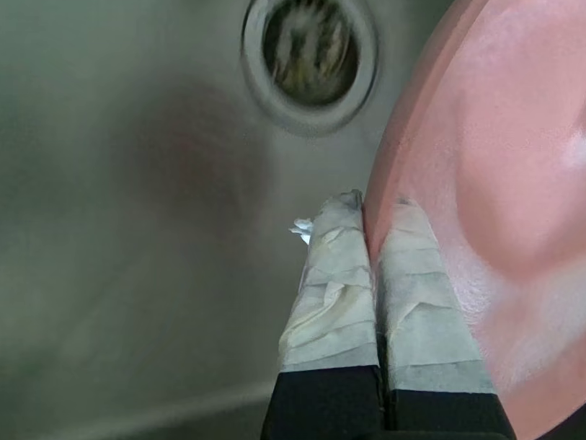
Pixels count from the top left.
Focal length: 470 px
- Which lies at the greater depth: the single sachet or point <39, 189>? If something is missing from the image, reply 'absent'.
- absent
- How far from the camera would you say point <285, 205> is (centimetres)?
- Roughly 37 cm.
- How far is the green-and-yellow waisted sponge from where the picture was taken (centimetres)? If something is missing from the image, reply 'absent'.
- absent
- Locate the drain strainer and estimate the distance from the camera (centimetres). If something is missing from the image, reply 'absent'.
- <309, 47>, 36 cm
